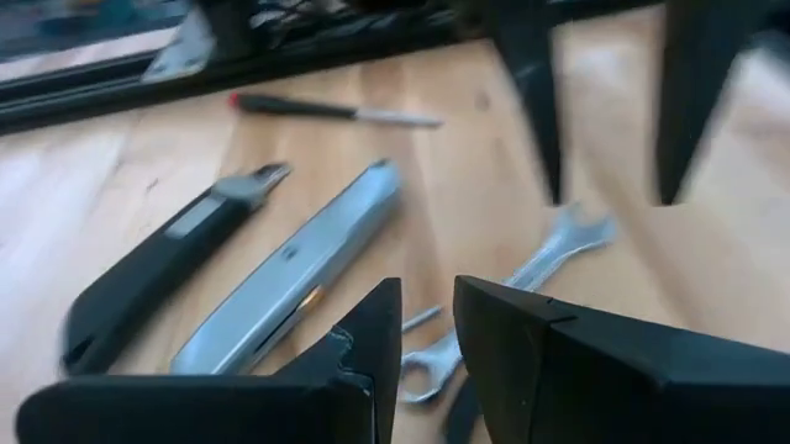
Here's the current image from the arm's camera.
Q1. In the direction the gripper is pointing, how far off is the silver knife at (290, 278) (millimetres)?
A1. I'd say 65 millimetres.

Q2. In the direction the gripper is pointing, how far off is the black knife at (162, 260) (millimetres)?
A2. I'd say 83 millimetres.

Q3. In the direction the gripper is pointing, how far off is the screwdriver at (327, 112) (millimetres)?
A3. I'd say 201 millimetres.

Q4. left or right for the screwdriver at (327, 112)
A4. My answer: left.

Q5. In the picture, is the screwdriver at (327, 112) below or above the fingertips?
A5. In the picture, the screwdriver at (327, 112) is above the fingertips.

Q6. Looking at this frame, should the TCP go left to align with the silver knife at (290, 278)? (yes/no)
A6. Yes.

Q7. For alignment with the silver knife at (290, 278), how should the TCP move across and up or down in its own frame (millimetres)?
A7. Move 59 millimetres to the left and 29 millimetres down.

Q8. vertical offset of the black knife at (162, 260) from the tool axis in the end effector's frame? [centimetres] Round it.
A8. In gripper coordinates, the vertical correction needed to align with the black knife at (162, 260) is 3 centimetres down.

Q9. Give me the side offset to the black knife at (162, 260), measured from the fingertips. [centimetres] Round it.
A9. My estimate is 13 centimetres to the left.

